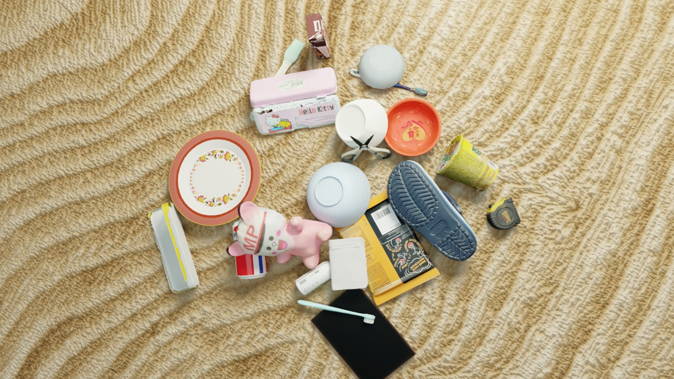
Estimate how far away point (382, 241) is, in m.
1.076
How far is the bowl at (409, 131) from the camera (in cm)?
108.6
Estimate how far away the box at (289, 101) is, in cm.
111.8
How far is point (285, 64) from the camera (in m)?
1.135
